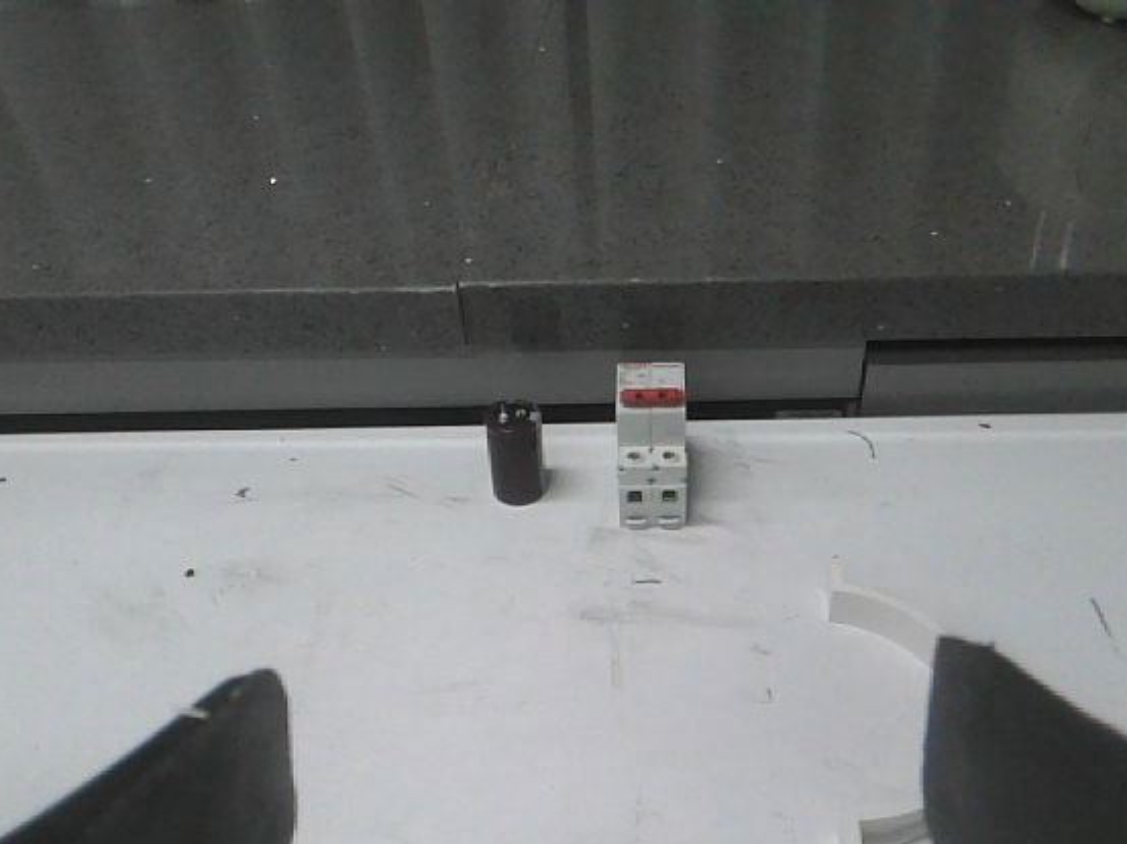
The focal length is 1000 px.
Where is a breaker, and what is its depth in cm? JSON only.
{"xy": [651, 447], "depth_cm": 50.5}
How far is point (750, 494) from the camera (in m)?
0.54
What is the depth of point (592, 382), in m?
0.59
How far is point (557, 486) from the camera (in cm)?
55.6
